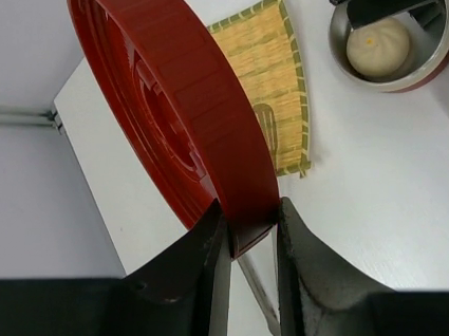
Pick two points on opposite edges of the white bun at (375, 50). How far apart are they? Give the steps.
True size: about 6.0 cm
Edges: (347, 59), (410, 40)
Apparent size = sqrt((410 - 347)^2 + (59 - 40)^2) = 66 px
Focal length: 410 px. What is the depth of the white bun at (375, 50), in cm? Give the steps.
Depth = focal length * true size / apparent size = 410 * 6.0 / 66 = 37.3 cm
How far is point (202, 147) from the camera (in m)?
0.108
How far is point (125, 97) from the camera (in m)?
0.202
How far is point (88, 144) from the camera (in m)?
0.718
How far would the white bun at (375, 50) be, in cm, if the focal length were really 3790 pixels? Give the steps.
Depth = focal length * true size / apparent size = 3790 * 6.0 / 66 = 344.5 cm
